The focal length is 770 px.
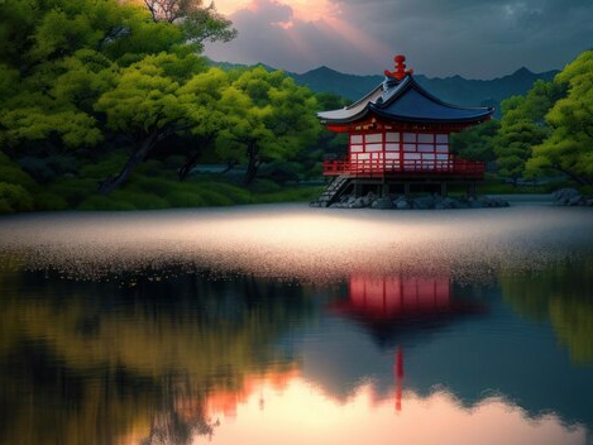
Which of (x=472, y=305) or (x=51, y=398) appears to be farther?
(x=472, y=305)

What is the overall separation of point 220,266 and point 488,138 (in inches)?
2323

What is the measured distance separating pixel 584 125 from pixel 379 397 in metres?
46.5

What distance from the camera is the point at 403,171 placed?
48111mm

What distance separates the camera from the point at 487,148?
73200mm

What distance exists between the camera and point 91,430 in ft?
21.2

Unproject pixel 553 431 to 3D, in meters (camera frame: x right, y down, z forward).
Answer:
(2.10, 1.71, 6.30)

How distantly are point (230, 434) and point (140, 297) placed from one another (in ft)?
24.8

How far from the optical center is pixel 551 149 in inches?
2015

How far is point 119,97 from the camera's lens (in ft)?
155

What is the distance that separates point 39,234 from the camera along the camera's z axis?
28.4 metres

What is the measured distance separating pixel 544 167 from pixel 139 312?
50201mm

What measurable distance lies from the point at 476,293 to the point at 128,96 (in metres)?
37.1

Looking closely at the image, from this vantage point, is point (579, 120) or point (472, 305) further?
point (579, 120)

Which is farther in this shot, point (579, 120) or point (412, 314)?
point (579, 120)

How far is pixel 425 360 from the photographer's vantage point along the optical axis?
8.66m

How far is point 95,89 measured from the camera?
47.0m

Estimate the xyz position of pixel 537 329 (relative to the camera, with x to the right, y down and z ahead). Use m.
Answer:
(3.29, 1.45, 10.49)

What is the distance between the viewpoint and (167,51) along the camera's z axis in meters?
54.5

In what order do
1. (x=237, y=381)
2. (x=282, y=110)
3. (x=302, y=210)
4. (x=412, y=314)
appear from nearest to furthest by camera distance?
(x=237, y=381) → (x=412, y=314) → (x=302, y=210) → (x=282, y=110)

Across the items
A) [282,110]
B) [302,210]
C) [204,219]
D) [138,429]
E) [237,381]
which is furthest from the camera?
[282,110]

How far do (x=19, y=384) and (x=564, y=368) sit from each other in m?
5.68

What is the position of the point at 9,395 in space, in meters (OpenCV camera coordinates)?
(-2.74, 1.65, 7.46)
